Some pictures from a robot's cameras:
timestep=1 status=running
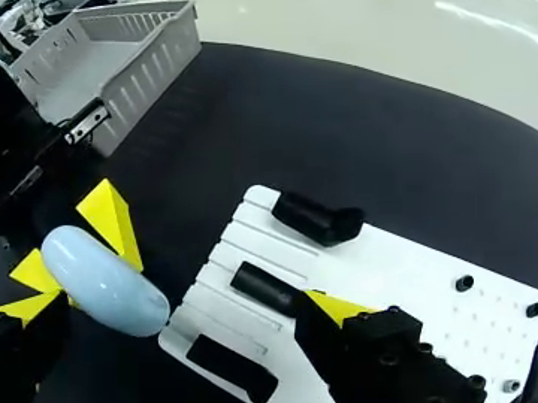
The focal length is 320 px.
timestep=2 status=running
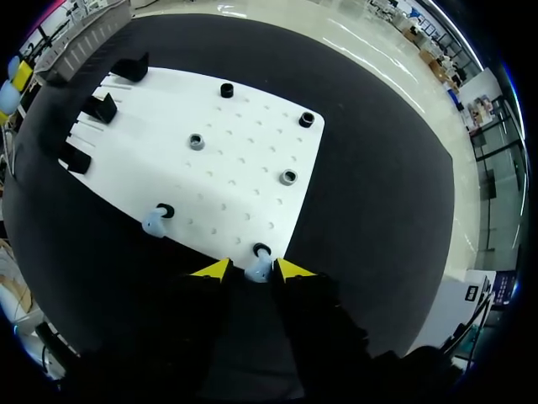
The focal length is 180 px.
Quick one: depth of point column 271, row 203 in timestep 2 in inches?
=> 5.6 in.
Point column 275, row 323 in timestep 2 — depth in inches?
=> 5.1 in.
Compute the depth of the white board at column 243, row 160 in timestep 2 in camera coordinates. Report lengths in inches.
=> 5.7 in.
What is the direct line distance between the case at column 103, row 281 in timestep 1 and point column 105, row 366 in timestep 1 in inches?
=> 7.3 in.
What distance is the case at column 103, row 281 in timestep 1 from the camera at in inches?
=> 3.5 in.
